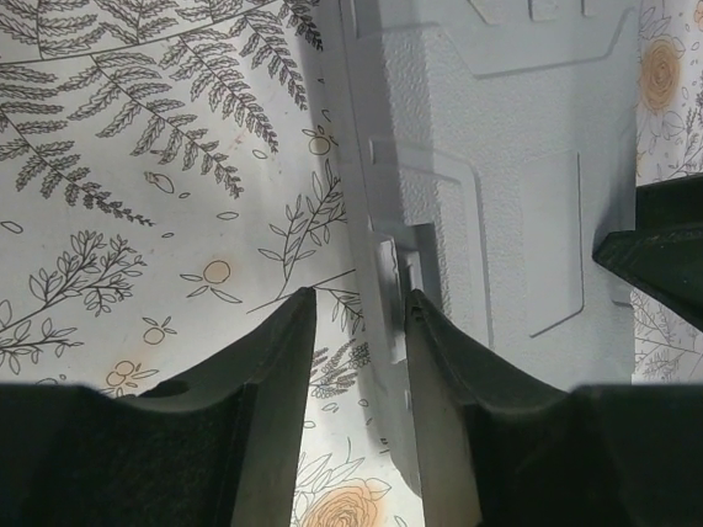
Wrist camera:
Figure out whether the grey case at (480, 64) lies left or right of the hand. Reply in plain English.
My answer: right.
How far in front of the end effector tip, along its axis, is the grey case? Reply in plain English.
Something like 4.6 cm.
